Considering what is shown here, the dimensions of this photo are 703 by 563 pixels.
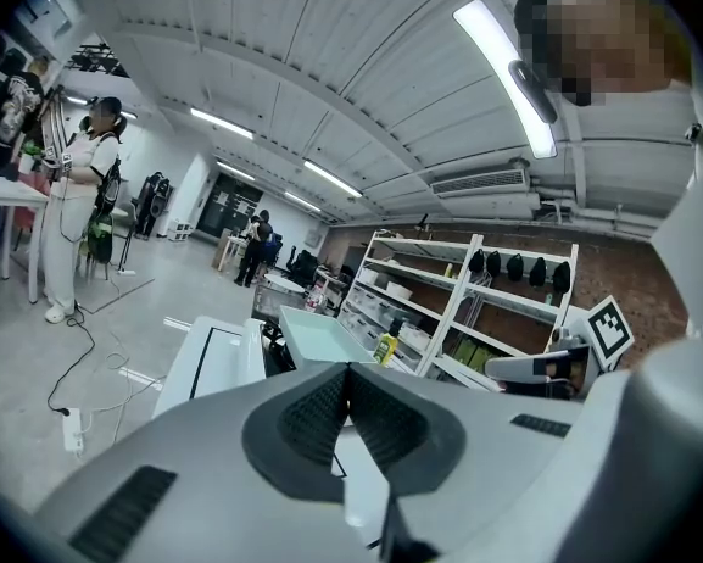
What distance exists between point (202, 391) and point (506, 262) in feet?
8.197

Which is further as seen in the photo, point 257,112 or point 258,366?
point 257,112

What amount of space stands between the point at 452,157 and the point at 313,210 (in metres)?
4.171

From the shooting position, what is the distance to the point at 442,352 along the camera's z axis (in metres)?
2.222

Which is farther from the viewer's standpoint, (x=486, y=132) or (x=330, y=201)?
(x=330, y=201)

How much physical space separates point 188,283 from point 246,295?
3.239 ft

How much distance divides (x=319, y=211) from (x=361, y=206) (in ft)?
4.258

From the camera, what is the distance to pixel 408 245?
2.924 m

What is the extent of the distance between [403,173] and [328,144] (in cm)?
139.4

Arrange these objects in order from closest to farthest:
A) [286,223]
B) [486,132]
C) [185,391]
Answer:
[185,391], [486,132], [286,223]

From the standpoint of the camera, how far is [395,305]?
2688 mm

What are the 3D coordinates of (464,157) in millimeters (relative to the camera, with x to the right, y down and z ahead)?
(1431, -1523, 1830)

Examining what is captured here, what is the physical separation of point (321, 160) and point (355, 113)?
5.784ft

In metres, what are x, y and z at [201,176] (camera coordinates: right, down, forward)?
(-4.356, -3.067, 3.947)

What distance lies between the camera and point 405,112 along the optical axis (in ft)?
5.212

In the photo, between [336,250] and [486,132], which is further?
[336,250]

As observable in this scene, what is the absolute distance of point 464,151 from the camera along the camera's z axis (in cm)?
178.3

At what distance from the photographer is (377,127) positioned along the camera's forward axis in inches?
74.16

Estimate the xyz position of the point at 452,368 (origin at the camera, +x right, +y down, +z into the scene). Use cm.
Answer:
(107.1, 92.5, 173.2)

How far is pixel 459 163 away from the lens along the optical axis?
2.022 metres

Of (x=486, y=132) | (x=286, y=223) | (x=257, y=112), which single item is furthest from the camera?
(x=286, y=223)

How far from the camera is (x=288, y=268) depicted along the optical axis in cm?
521.6

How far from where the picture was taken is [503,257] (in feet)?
5.382
